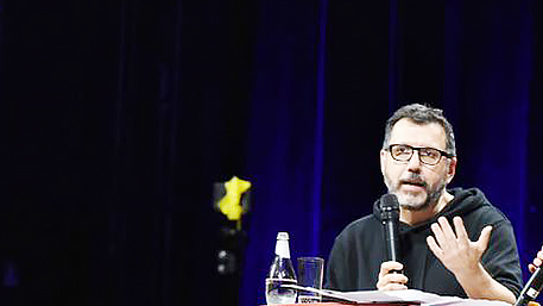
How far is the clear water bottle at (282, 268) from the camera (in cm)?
486.3
